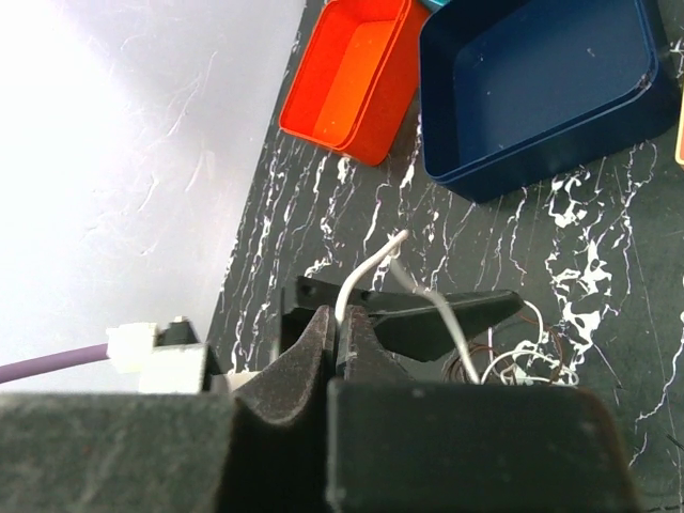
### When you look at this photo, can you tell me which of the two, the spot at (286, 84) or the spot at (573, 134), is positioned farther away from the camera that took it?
I'd go with the spot at (286, 84).

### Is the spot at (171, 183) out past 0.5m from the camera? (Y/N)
Y

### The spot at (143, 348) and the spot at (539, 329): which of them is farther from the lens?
I'd go with the spot at (539, 329).

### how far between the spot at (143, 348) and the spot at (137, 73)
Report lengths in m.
I get 0.651m.

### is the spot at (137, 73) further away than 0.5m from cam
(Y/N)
Y

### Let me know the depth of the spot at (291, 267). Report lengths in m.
Around 0.647m.

